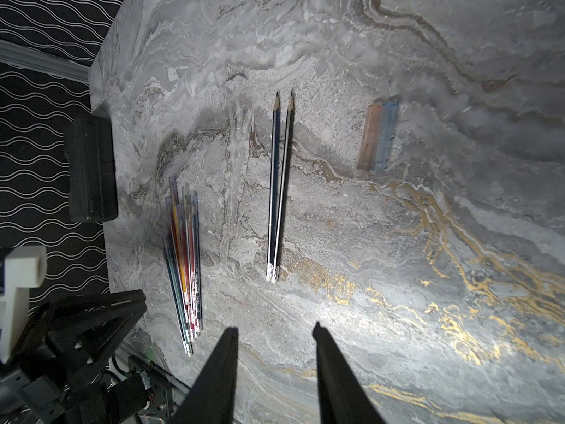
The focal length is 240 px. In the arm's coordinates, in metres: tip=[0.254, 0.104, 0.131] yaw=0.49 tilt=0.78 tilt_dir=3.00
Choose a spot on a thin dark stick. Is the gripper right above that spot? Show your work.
Thin dark stick: at (291, 103)
Going straight down, the gripper lands at: (376, 271)
Gap right in the image ≈ -0.082 m
Gap up in the image ≈ 0.140 m
Image right, in the arm's axes = (cos(yaw), sin(yaw)) = (cos(0.49), sin(0.49)) = (0.882, 0.471)
Image up, in the arm's axes = (-sin(yaw), cos(yaw)) = (-0.471, 0.882)
Move = gap right · image right + gap up · image up = -0.082 · (0.882, 0.471) + 0.140 · (-0.471, 0.882) = (-0.138, 0.085) m
Goal = tip + move = (0.254, 0.104) + (-0.138, 0.085) = (0.116, 0.189) m
Length of the move = √((-0.138)² + 0.085²) = 0.162 m
Lined up (within 0.02 m)? 0.162 ≥ 0.02, so no
